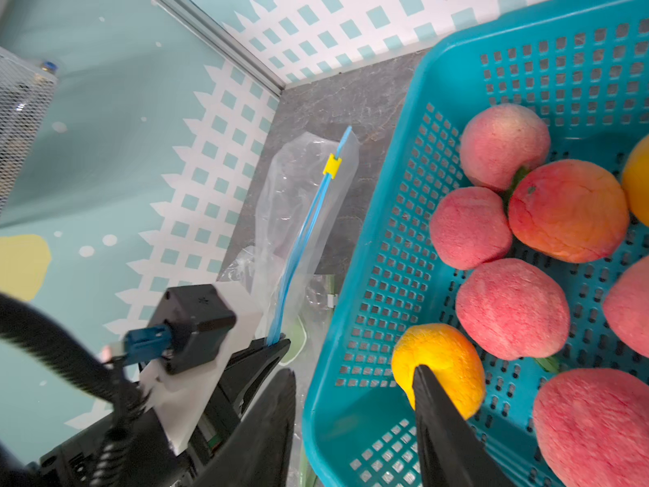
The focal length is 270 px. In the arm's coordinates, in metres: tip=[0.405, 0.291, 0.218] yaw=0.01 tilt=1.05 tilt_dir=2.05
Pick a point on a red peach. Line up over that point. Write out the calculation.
Red peach: at (468, 225)
Where the gripper would land: (482, 379)
Error right in the image: about 0.015 m (as if seen from straight overhead; perspective puts the point's pixel left of the landing spot)
Error up in the image: about 0.106 m
Image right, in the arm's axes = (cos(yaw), sin(yaw)) = (cos(0.01), sin(0.01)) = (1.000, 0.010)
Image up, in the arm's axes = (-sin(yaw), cos(yaw)) = (-0.010, 1.000)
Move = error right * image right + error up * image up = 0.015 * (1.000, 0.010) + 0.106 * (-0.010, 1.000) = (0.014, 0.106) m
New position = tip + move = (0.405, 0.291) + (0.014, 0.106) = (0.419, 0.397) m
Distance to move = sqrt(0.014^2 + 0.106^2) = 0.107 m
Lined up already (within 0.02 m)? 0.107 >= 0.02, so no
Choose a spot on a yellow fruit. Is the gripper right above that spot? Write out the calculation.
Yellow fruit: at (433, 345)
Where the gripper would land: (482, 379)
Error right in the image: about -0.029 m
Error up in the image: about 0.022 m
Image right, in the arm's axes = (cos(yaw), sin(yaw)) = (cos(0.01), sin(0.01)) = (1.000, 0.010)
Image up, in the arm's axes = (-sin(yaw), cos(yaw)) = (-0.010, 1.000)
Move = error right * image right + error up * image up = -0.029 * (1.000, 0.010) + 0.022 * (-0.010, 1.000) = (-0.029, 0.022) m
New position = tip + move = (0.405, 0.291) + (-0.029, 0.022) = (0.376, 0.313) m
Distance to move = sqrt((-0.029)^2 + 0.022^2) = 0.036 m
Lined up (within 0.02 m)? 0.036 >= 0.02, so no
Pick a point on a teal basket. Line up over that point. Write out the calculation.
Teal basket: at (619, 66)
Where the gripper would land: (482, 379)
Error right in the image: about 0.132 m
Error up in the image: about 0.187 m
Image right, in the arm's axes = (cos(yaw), sin(yaw)) = (cos(0.01), sin(0.01)) = (1.000, 0.010)
Image up, in the arm's axes = (-sin(yaw), cos(yaw)) = (-0.010, 1.000)
Move = error right * image right + error up * image up = 0.132 * (1.000, 0.010) + 0.187 * (-0.010, 1.000) = (0.130, 0.188) m
New position = tip + move = (0.405, 0.291) + (0.130, 0.188) = (0.535, 0.479) m
Distance to move = sqrt(0.130^2 + 0.188^2) = 0.229 m
Lined up already (within 0.02 m)? 0.229 >= 0.02, so no
